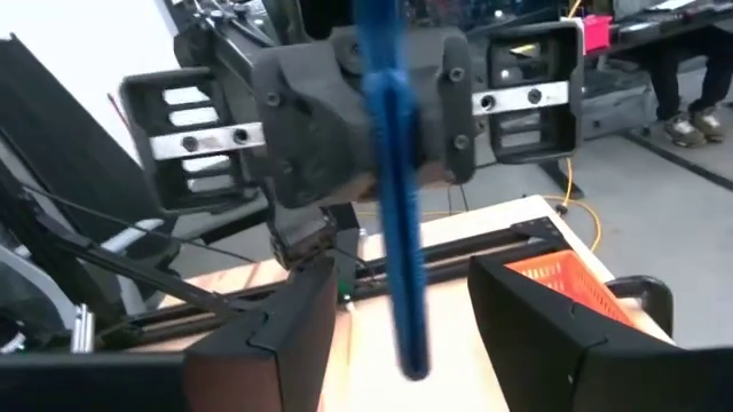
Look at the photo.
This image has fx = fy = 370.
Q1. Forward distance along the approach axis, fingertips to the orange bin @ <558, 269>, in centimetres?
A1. Estimated 31 cm.

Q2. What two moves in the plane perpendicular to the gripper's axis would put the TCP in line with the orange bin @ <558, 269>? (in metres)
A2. To center the orange bin @ <558, 269> on the tool axis, the gripper moves 0.22 m right and 0.18 m down.

